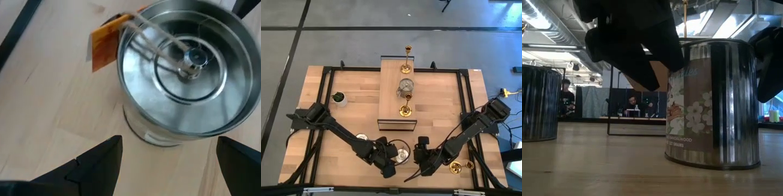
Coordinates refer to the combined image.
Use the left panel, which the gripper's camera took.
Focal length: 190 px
> In the wrist camera image, does the gripper need to move up or down to point straight at the orange tag near 104,41?
up
> Does the end effector have to travel left to line up with the orange tag near 104,41? Yes or no?
yes
> With 0.01 m more along my pointing direction, would I still be short of the orange tag near 104,41? Yes or no?
yes
